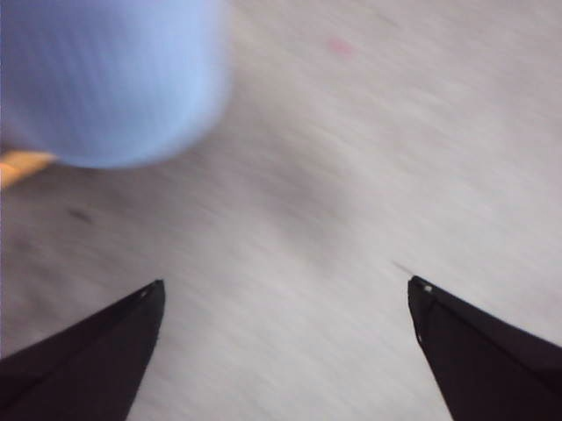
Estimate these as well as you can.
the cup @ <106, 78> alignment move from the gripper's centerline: 4 centimeters left, 7 centimeters up
